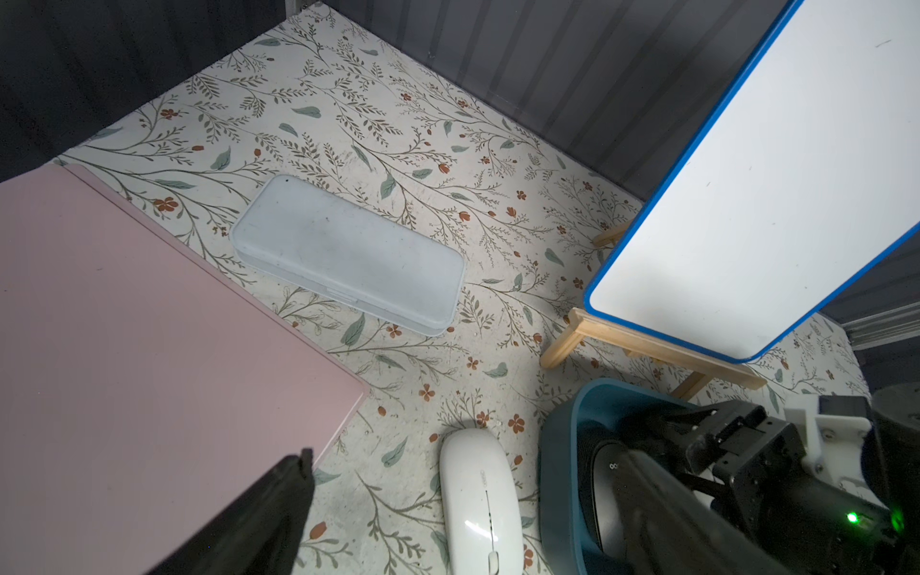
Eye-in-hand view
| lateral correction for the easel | right |
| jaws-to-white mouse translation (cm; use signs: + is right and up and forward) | 1.4, -14.9, 9.6 |
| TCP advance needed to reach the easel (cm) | 17.6 |
